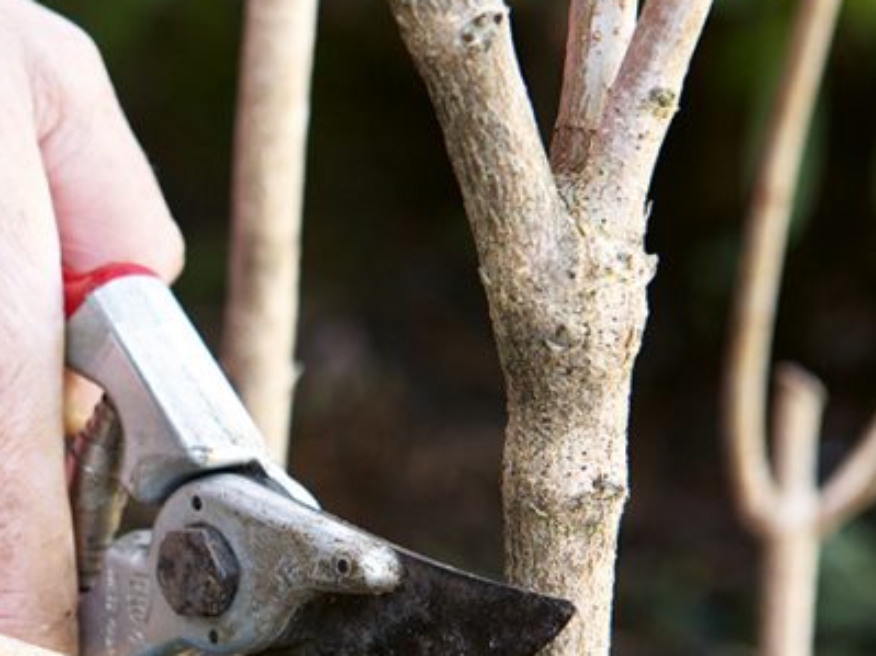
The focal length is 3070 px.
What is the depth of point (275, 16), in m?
0.611
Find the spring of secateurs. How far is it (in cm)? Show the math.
Location: (95, 490)
Opposite edges: (88, 589), (104, 400)
Apparent size = √((104 - 88)² + (589 - 400)²) = 190 px
Real size ≈ 3.7 cm
Depth = focal length × real size / apparent size = 3070 × 3.7 / 190 = 59.8 cm
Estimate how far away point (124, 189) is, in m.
0.577
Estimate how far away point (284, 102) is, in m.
0.618
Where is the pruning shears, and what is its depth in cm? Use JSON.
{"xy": [266, 553], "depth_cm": 53.6}
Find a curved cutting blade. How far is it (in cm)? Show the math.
Location: (429, 626)
Opposite edges: (282, 635), (574, 613)
Apparent size = √((574 - 282)² + (635 - 613)²) = 293 px
Real size ≈ 4.9 cm
Depth = focal length × real size / apparent size = 3070 × 4.9 / 293 = 51.3 cm
